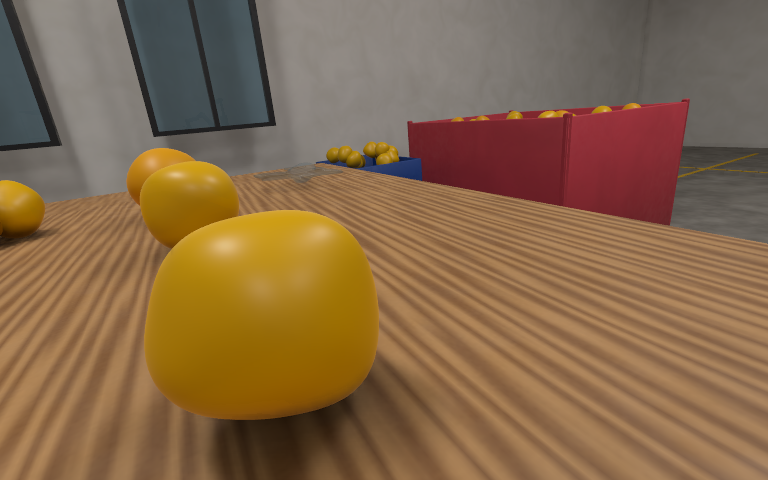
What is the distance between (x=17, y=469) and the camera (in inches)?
10.85

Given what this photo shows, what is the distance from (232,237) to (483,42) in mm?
5787

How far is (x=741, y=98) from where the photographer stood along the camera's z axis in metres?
5.909

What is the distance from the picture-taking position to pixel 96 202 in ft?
4.636

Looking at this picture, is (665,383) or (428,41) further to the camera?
(428,41)

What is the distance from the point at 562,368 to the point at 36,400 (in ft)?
1.562

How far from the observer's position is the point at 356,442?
0.272 metres

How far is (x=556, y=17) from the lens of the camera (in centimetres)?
569.3

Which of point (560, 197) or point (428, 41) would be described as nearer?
point (560, 197)

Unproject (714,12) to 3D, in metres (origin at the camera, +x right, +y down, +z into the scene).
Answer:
(5.198, -3.578, 5.953)

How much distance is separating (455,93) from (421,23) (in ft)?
3.182

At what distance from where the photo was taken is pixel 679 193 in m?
3.757

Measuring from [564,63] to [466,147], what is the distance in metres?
4.471

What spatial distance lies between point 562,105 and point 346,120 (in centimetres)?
388.7

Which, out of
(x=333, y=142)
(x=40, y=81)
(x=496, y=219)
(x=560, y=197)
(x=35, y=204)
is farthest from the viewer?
(x=333, y=142)

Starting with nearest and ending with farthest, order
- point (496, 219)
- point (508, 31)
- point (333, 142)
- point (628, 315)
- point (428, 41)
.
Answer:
1. point (628, 315)
2. point (496, 219)
3. point (333, 142)
4. point (428, 41)
5. point (508, 31)

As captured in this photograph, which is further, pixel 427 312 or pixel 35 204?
pixel 35 204

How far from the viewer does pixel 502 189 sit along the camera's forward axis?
8.430 feet

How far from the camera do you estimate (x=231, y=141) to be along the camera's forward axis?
153.21 inches

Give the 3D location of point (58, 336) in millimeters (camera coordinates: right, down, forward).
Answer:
(-395, 117, 460)

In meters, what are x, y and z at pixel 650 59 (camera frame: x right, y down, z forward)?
(4.820, -3.265, 6.845)

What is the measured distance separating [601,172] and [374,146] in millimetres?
1601

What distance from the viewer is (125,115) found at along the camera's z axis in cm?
341.1
